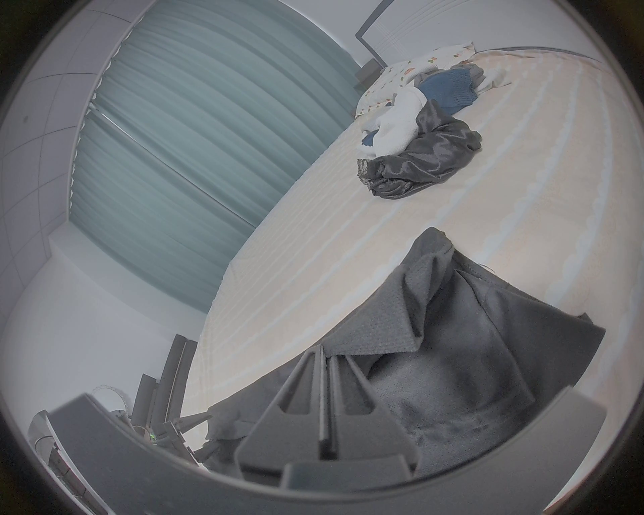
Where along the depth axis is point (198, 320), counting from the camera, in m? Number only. 2.025
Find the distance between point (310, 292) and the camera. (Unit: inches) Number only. 12.4
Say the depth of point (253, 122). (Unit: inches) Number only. 43.2
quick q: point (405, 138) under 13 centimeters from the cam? no
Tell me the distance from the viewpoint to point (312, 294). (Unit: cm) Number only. 30.6
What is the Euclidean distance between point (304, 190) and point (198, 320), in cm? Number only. 233.6
